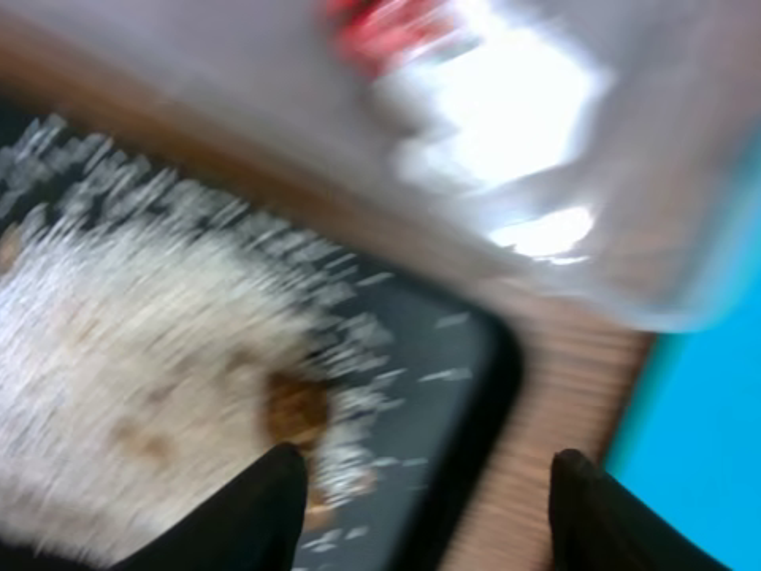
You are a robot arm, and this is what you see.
Straight-line distance, gripper fingertips to the black tray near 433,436, in cm? No need to be exact.
15 cm
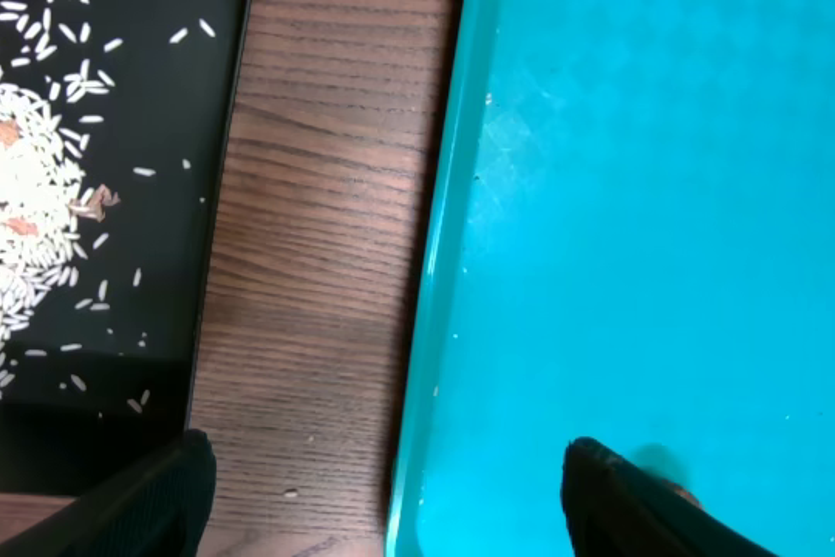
Straight-line distance, gripper fingertips to the teal tray near 653,302, in cm? No need to be exact.
16 cm
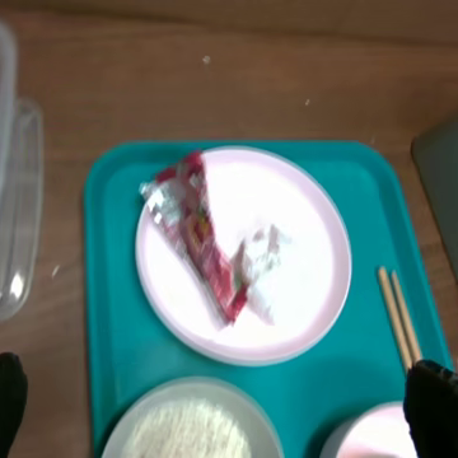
Straight-line distance, gripper fingertips to the white plate near 262,191, in cm? No need to be exact.
30 cm
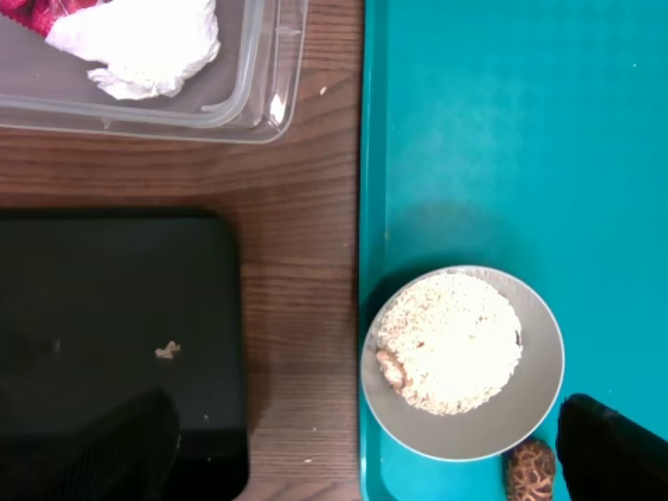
Straight-line distance, gripper fingertips to the teal tray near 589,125, in cm? No need to be exact.
27 cm
